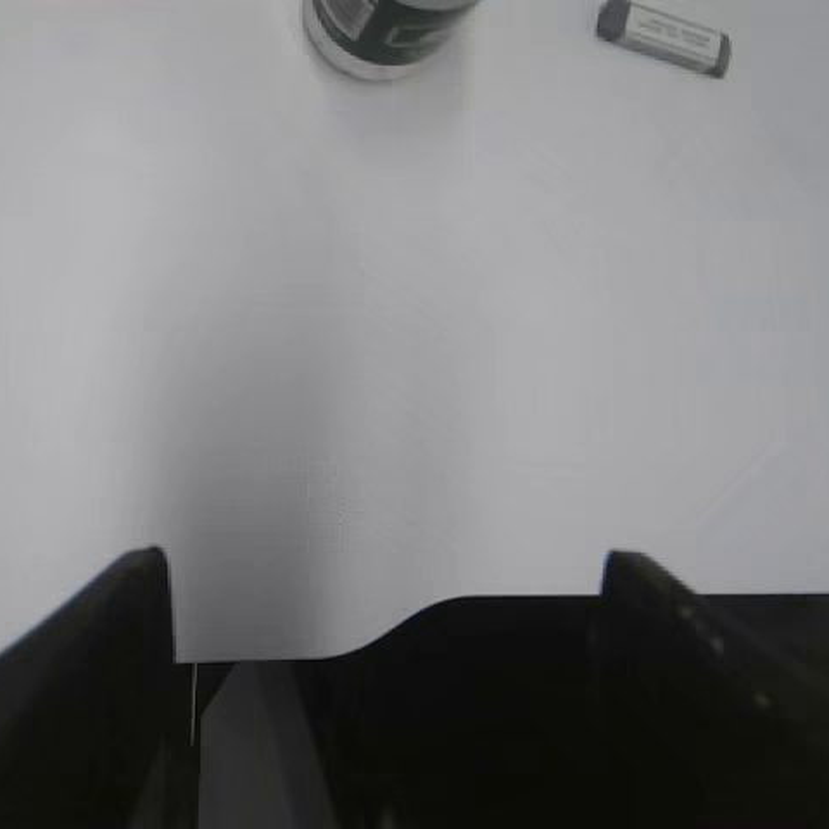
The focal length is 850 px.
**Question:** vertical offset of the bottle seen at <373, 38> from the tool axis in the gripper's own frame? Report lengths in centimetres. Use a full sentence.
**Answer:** The gripper's vertical error to the bottle seen at <373, 38>, expressed in its own frame, is 8.1 cm up.

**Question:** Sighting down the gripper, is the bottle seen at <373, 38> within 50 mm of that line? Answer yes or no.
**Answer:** no

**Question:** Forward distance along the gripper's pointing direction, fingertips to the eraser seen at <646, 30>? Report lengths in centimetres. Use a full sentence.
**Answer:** To be level with the eraser seen at <646, 30>, the gripper must still advance 28.4 cm.

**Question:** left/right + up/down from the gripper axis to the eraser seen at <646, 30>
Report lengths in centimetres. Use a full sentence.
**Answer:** The in-plane displacement from the gripper axis to the eraser seen at <646, 30> amounts to 11.2 cm right and 8.5 cm up.

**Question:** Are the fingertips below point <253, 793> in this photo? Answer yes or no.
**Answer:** No.

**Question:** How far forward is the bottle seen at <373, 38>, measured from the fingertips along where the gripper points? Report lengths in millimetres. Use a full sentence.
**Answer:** In the gripper's forward direction, the gap from the tips to the bottle seen at <373, 38> measures 219 mm.

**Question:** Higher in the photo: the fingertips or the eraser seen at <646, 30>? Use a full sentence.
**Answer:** The eraser seen at <646, 30> is higher in the photo.

